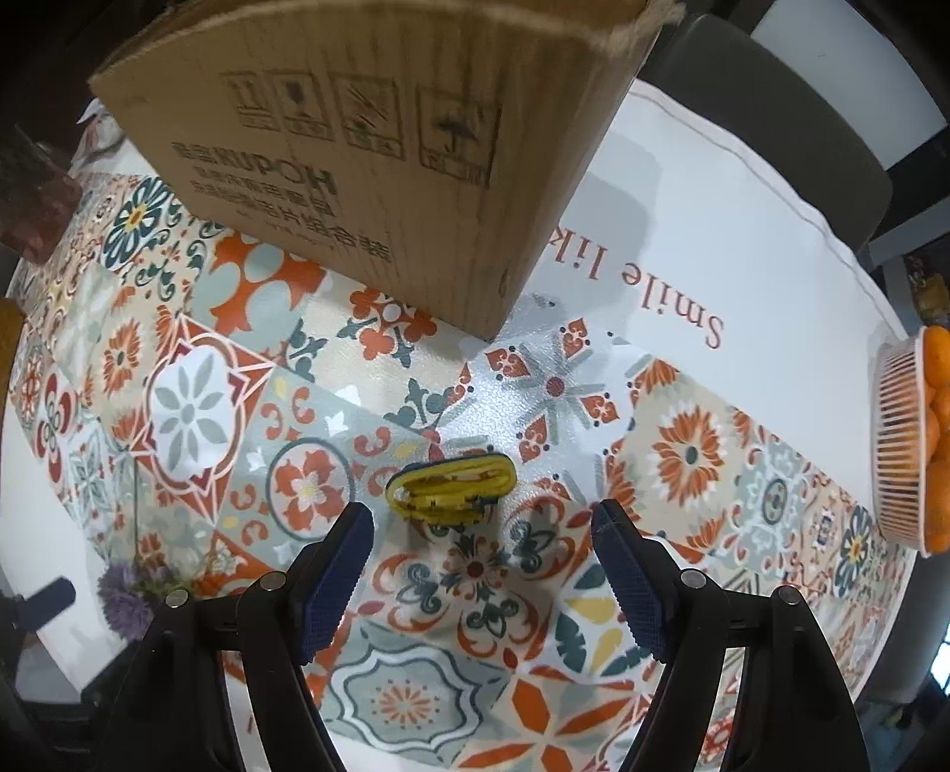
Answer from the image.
(1) What is the longest measurement of the yellow coil, in inches? Round it. Tell me briefly.
Solution: Somewhere around 2 inches.
